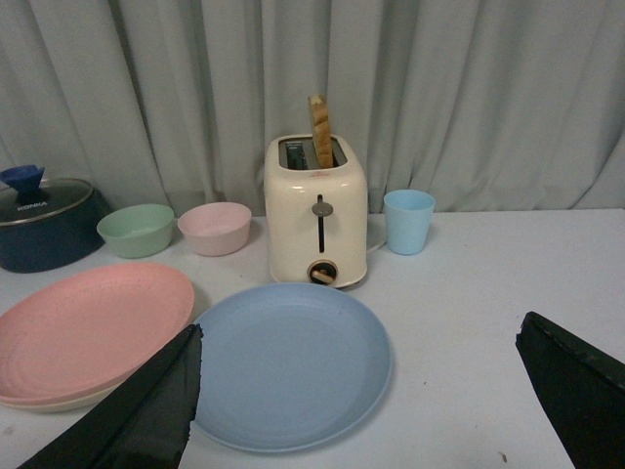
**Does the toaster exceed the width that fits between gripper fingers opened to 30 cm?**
no

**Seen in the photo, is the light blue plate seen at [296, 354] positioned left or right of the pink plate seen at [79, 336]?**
right

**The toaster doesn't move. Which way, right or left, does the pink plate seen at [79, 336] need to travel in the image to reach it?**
right

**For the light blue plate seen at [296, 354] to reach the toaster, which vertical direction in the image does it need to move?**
up

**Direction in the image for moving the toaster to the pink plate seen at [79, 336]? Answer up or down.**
down

